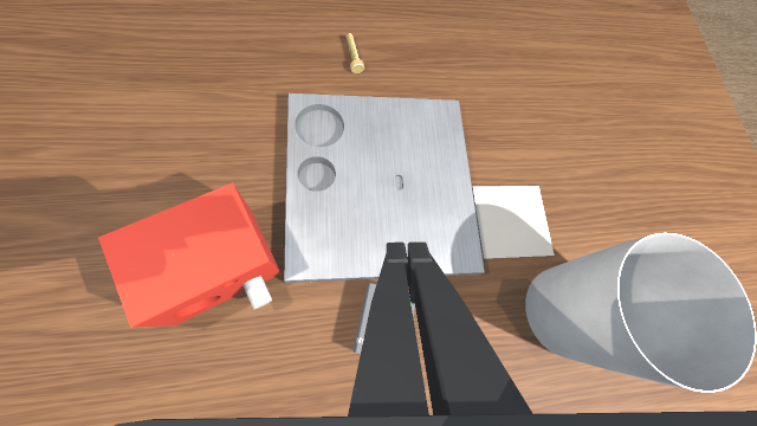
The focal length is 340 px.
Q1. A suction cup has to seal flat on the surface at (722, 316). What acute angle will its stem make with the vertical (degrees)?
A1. 88 deg

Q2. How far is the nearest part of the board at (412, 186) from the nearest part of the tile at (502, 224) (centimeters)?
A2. 0.8 centimetres

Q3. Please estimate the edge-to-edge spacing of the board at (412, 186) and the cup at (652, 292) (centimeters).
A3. 5.1 centimetres

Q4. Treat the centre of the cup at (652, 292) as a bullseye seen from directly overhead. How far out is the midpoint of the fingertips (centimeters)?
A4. 20.0 centimetres

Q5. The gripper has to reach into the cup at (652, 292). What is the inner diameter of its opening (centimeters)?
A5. 9.7 centimetres

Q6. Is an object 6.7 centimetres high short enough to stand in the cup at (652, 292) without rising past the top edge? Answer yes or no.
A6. Yes

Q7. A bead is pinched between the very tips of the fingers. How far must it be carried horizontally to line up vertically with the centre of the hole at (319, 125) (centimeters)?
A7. 16.6 centimetres

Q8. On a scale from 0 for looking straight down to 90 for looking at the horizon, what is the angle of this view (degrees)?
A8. 19 deg

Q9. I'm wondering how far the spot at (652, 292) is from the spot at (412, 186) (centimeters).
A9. 22.6 centimetres

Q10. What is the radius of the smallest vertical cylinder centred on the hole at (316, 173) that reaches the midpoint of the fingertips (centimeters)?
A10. 11.7 centimetres

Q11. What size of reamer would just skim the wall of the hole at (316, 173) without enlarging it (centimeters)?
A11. 3.5 centimetres

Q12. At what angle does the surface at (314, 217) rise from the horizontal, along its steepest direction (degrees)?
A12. 0 deg

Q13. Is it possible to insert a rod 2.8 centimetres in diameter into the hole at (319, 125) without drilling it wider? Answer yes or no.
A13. Yes

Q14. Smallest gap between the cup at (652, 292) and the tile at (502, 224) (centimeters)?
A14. 1.2 centimetres

